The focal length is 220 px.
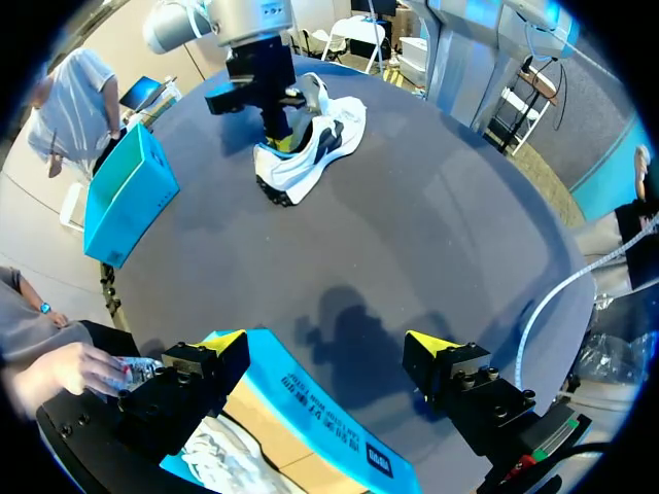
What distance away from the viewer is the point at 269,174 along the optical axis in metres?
0.311

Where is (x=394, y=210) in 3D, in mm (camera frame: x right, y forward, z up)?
(116, 358, 72)

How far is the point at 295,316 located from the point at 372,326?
0.391ft

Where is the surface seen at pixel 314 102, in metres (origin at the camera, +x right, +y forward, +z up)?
(-0.022, 0.303, 0.251)

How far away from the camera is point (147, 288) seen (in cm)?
37.5

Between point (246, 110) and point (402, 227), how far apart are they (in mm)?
542

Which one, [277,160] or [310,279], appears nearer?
[277,160]

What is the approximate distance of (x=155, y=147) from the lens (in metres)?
0.448

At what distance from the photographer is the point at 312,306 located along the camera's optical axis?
32.8 cm

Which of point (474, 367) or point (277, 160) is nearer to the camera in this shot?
point (474, 367)

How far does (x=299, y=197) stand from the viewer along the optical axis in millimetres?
375

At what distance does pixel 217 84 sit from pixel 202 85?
0.144 metres

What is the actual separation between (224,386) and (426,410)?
13.22 inches

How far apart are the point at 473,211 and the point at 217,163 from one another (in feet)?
1.867

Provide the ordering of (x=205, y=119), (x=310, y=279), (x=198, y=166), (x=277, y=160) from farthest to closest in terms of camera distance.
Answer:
(x=205, y=119), (x=198, y=166), (x=310, y=279), (x=277, y=160)

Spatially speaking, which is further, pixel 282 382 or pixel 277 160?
pixel 277 160

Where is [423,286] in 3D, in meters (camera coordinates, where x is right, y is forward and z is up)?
(0.151, 0.316, -0.054)

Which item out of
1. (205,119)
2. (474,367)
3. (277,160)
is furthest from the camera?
(205,119)

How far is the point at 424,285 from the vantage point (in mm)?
316

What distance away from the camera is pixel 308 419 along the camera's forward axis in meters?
0.182

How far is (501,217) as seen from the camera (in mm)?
330

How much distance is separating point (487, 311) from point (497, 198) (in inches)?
9.29

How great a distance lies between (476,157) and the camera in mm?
374
